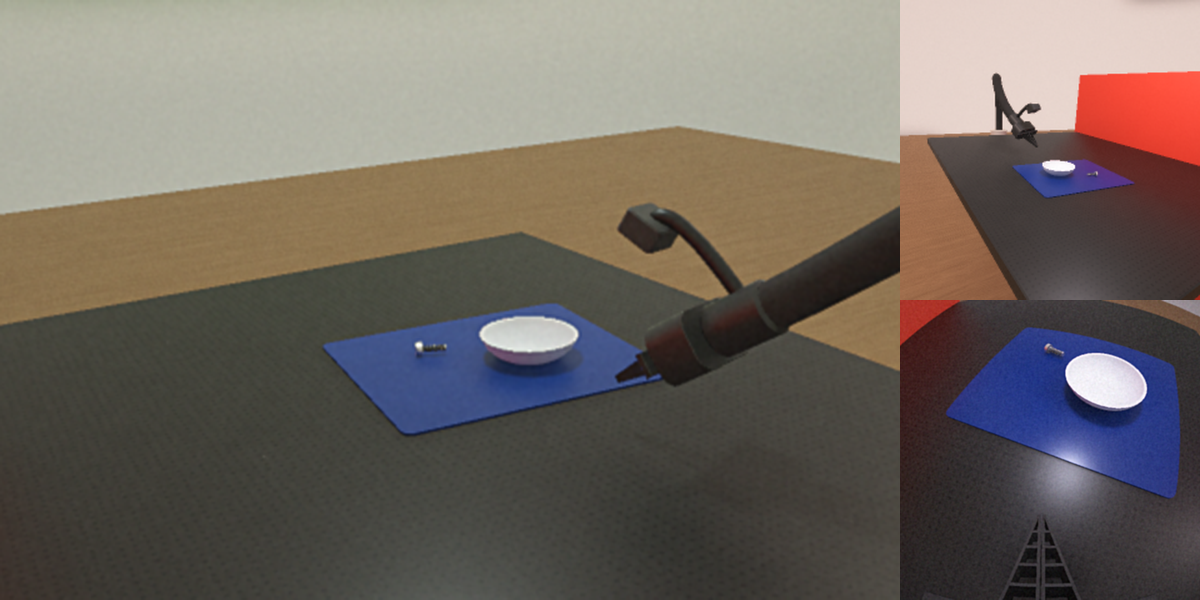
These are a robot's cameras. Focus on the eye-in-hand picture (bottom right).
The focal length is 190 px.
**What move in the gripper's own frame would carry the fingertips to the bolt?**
right: 12 millimeters, then up: 116 millimeters, then forward: 222 millimeters

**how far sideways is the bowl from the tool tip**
right: 86 millimeters

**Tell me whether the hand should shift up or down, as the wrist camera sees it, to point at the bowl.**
up

